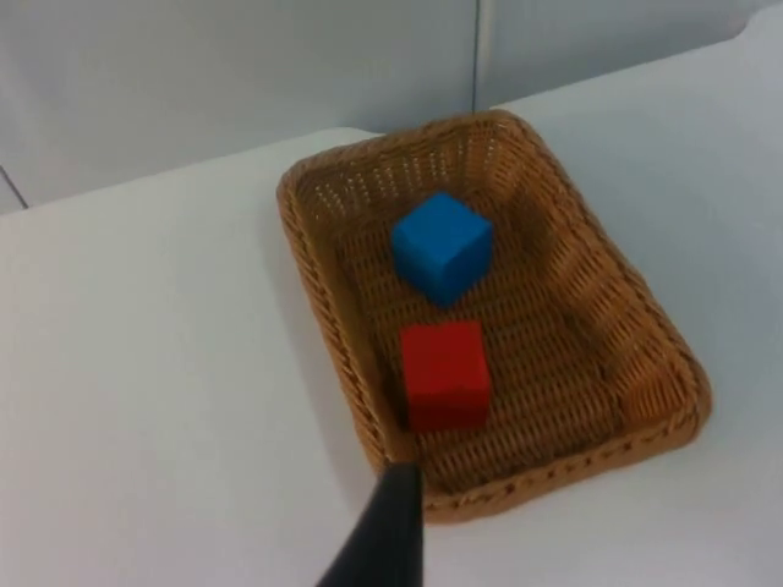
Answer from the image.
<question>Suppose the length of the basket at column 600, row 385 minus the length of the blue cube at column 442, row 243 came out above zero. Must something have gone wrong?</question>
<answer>no</answer>
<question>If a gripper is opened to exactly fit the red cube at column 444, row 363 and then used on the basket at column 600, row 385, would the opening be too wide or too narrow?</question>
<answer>too narrow</answer>
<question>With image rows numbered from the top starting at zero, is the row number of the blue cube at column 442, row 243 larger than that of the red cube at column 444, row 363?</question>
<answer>no</answer>
